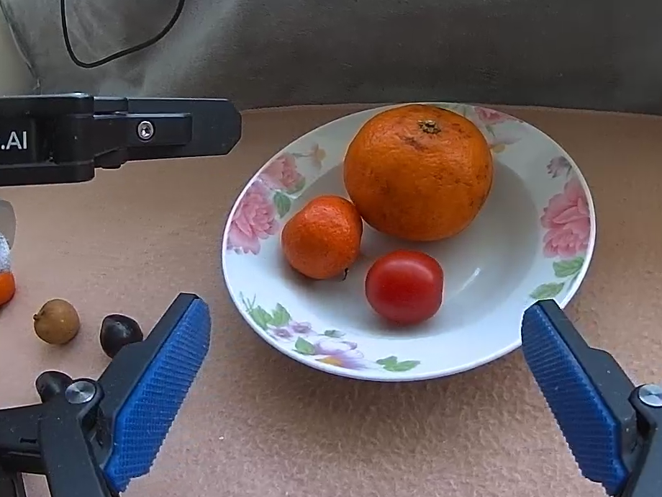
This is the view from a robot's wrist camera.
Input: Would the test x > width / 2 evaluate to true for the floral white plate @ (x=565, y=224)?
Output: Yes.
Input: After mirroring the image left-to-right, is the floral white plate @ (x=565, y=224) on the left or right side?
Output: Left.
